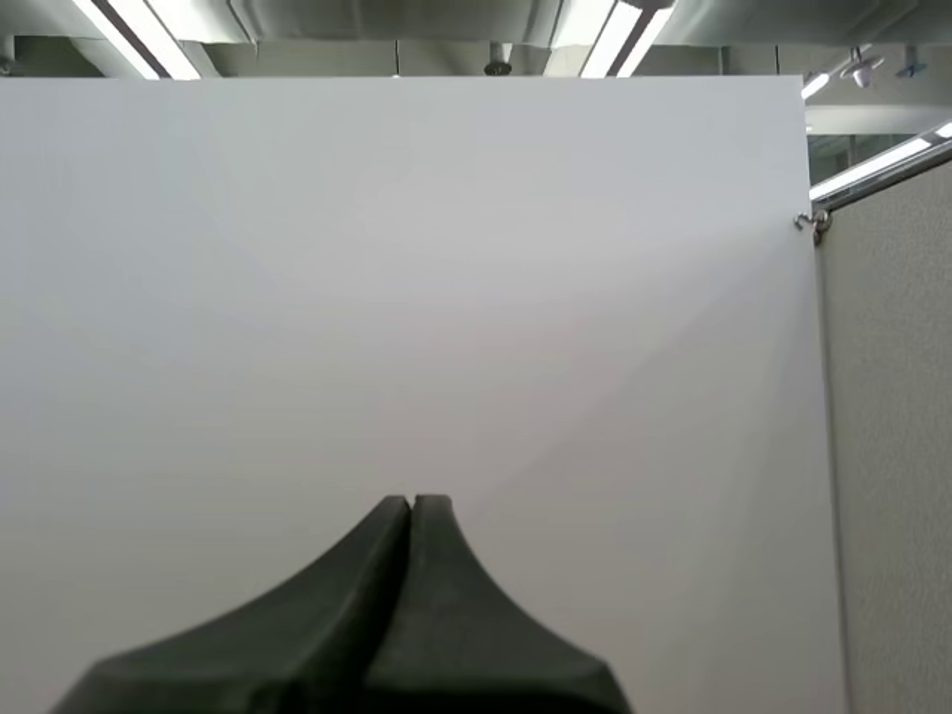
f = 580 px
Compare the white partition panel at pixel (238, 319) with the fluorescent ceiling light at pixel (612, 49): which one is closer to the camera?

the white partition panel

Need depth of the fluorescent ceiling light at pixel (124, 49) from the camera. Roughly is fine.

roughly 229 cm

